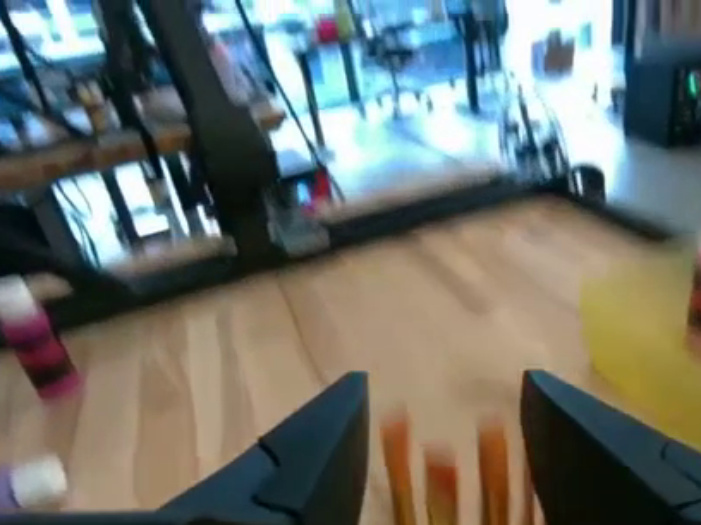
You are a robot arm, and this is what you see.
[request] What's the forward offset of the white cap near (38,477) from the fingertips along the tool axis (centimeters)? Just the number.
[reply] 19.4
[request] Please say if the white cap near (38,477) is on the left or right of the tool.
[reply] left
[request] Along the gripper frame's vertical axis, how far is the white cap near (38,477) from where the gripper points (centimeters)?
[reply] down 17.2
